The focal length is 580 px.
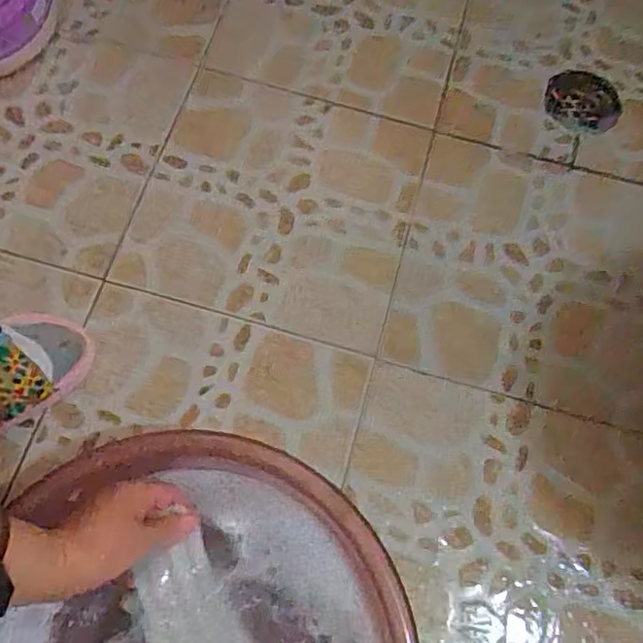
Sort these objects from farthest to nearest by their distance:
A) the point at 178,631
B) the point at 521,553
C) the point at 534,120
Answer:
1. the point at 534,120
2. the point at 521,553
3. the point at 178,631

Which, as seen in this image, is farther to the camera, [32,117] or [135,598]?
[32,117]

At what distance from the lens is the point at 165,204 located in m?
0.647

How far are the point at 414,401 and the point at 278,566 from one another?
0.208 metres

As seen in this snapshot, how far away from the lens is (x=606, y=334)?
2.022ft

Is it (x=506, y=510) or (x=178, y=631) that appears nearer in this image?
(x=178, y=631)

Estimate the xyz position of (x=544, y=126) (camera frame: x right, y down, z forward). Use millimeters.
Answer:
(265, -232, 694)

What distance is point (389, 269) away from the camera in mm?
637

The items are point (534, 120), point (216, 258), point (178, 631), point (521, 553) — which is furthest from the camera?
point (534, 120)

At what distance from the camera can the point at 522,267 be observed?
641 mm

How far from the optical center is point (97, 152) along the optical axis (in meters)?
0.666

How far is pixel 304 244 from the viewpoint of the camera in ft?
2.116

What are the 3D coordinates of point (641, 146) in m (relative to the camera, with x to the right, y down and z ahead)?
(0.378, -0.207, 0.688)

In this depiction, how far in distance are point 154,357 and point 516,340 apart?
374 mm

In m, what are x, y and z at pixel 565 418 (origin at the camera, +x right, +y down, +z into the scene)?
(0.244, 0.097, 0.583)

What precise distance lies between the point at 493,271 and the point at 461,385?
0.443 feet

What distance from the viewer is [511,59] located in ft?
2.370

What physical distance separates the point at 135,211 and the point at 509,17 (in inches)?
20.34

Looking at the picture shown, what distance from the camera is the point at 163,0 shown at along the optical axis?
76.0 cm

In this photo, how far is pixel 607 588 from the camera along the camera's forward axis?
534 millimetres

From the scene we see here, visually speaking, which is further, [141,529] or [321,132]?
[321,132]

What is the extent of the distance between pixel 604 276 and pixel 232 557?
0.483 m

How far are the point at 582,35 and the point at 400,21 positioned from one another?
8.99 inches
